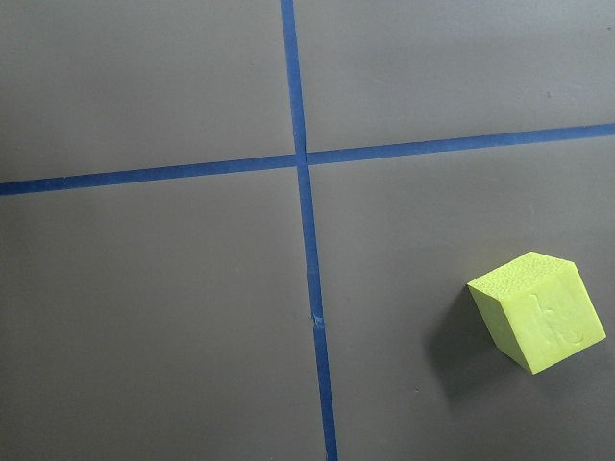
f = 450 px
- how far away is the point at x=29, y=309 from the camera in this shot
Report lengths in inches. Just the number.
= 14
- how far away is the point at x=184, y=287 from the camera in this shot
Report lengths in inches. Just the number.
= 14
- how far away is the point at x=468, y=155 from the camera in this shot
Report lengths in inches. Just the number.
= 14
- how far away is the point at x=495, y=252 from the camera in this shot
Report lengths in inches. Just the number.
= 15
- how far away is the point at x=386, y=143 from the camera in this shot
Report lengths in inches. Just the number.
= 14
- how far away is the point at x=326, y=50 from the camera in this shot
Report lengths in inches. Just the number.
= 14
